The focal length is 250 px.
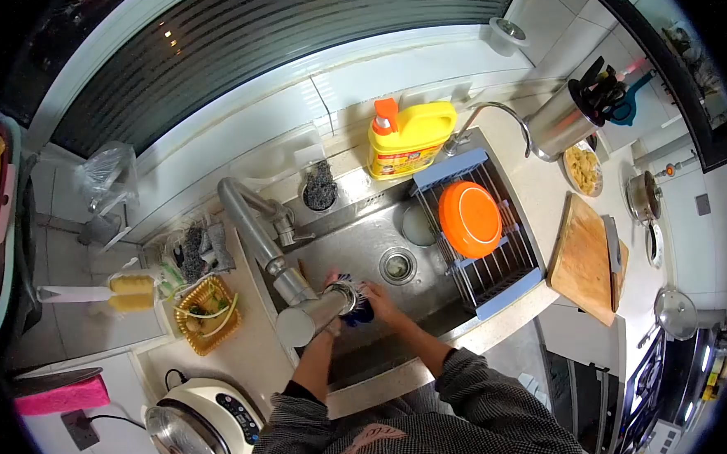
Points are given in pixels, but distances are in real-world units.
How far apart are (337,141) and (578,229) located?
2.283 ft

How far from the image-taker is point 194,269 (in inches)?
18.04

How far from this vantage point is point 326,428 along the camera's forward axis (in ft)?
1.099

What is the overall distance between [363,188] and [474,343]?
446 mm

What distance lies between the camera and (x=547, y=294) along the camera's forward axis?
526 millimetres

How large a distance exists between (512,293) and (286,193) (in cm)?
59.2

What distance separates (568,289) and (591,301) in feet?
0.450

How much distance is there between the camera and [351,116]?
47.2 cm

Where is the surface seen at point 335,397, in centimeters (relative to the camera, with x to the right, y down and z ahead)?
(-6.6, 39.4, 48.7)

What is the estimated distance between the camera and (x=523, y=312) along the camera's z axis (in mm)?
519

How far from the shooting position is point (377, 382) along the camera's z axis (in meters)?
0.494

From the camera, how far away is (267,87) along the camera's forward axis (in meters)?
0.448

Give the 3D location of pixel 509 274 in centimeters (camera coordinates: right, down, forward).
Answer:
(40.3, 12.9, 61.0)

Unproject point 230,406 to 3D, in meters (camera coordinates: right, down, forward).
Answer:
(-0.315, 0.417, 0.422)

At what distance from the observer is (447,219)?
540mm

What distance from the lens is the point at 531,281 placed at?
53.6 cm

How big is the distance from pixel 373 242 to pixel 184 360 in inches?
25.07
